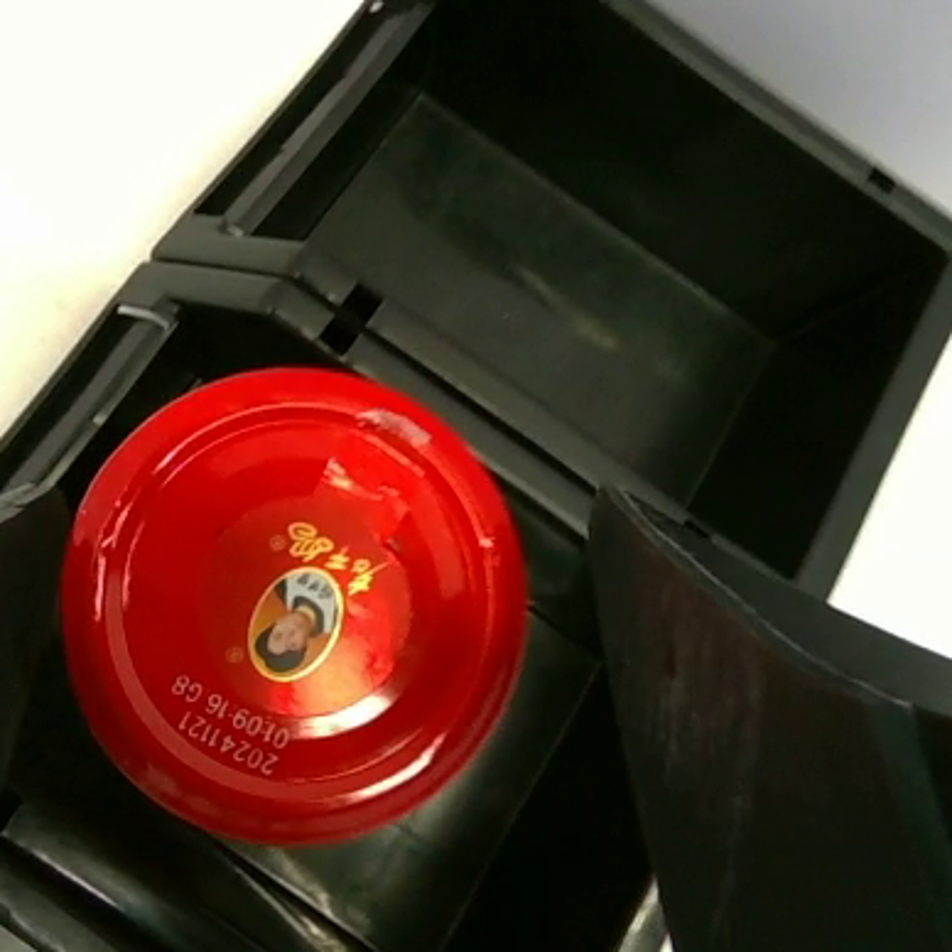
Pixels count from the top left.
### Looking at this frame, how far are the fingertips from the black tray located at column 656, row 298?
~0.201 metres.

### Hey, is the red-capped bottle located at column 293, row 602 within 0.06 metres of your fingertips right now?
Yes.

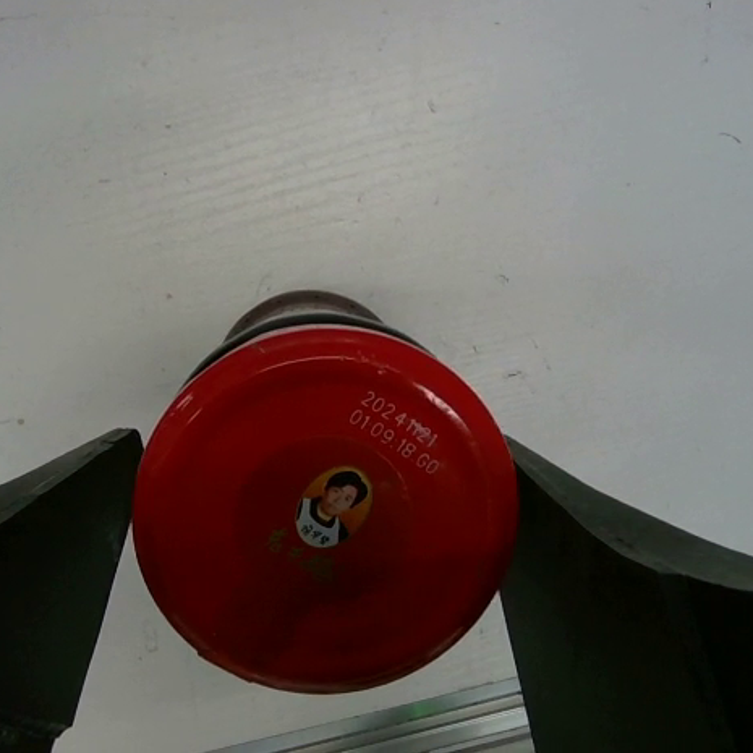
### Looking at this frame, how far are the fingertips from the red-capped bottle located at column 326, row 506?
~0.045 metres.

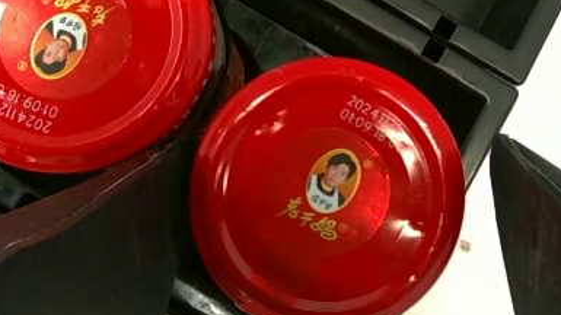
### Looking at this frame, how far are the fingertips from the tray located at column 542, row 6?
~0.106 metres.

